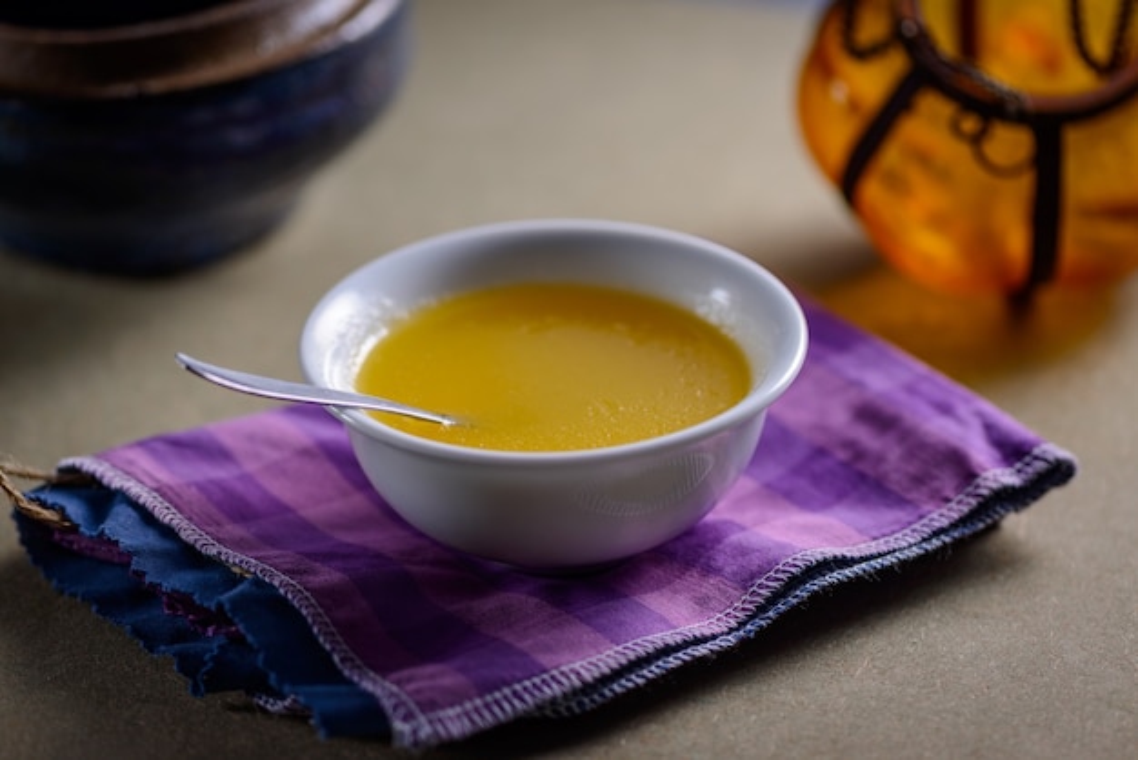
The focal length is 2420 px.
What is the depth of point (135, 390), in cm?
68.5
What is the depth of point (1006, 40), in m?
0.75
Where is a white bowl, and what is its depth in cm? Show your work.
Position in the image: (559, 482)
Endpoints: (333, 410), (795, 373)
Span in pixels = √((795 − 333)² + (410 − 373)²) = 463 px
Real span ≈ 10.5 cm
Distance = focal length × real span / span in pixels = 2420 × 10.5 / 463 = 54.9 cm
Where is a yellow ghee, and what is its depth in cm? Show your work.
Position in the image: (553, 368)
Endpoints: (360, 368), (749, 371)
Span in pixels = √((749 − 360)² + (371 − 368)²) = 389 px
Real span ≈ 9.4 cm
Distance = focal length × real span / span in pixels = 2420 × 9.4 / 389 = 58.5 cm
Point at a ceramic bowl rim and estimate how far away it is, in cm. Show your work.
Position in the image: (580, 455)
Endpoints: (304, 368), (806, 342)
Span in pixels = √((806 − 304)² + (368 − 342)²) = 503 px
Real span ≈ 11.2 cm
Distance = focal length × real span / span in pixels = 2420 × 11.2 / 503 = 53.9 cm
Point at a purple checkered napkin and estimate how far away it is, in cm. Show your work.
Position in the image: (622, 619)
Endpoints: (120, 560), (1073, 473)
Span in pixels = √((1073 − 120)² + (560 − 473)²) = 957 px
Real span ≈ 22.7 cm
Distance = focal length × real span / span in pixels = 2420 × 22.7 / 957 = 57.4 cm
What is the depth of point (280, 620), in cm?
53.7
